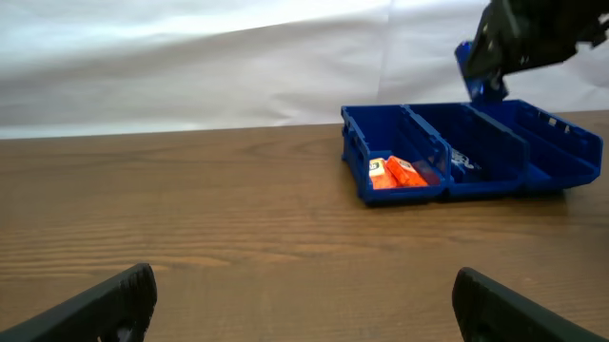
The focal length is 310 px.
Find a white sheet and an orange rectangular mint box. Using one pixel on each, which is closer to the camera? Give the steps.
White sheet: at (138, 66), depth: about 53.0 cm
Orange rectangular mint box: at (409, 179), depth: about 38.5 cm
Depths: 38.5 < 53.0
Closer to the camera: orange rectangular mint box
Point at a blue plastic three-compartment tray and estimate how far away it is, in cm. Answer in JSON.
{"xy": [538, 153], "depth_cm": 44.0}
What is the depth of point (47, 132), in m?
0.580
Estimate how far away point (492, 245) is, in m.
0.336
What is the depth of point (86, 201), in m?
0.410
